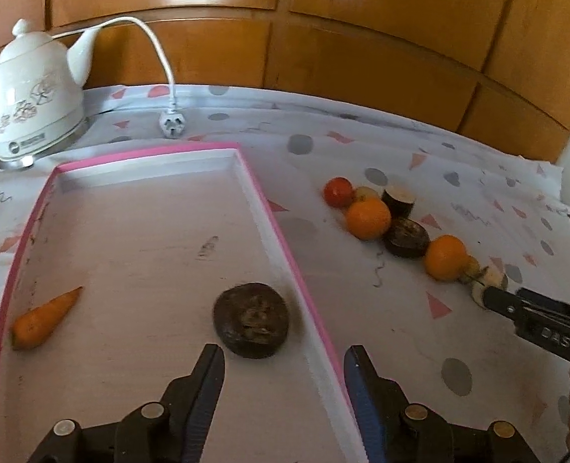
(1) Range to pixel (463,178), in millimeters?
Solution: I'd estimate 402 millimeters.
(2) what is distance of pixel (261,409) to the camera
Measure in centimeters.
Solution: Maybe 14.1 centimeters.
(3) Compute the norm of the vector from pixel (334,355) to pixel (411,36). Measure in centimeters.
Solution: Close to 50.5 centimeters.
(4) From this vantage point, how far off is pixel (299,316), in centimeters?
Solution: Its depth is about 17.4 centimeters.
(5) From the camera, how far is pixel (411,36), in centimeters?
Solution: Maybe 40.5 centimeters.
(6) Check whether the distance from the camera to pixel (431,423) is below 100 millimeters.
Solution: Yes
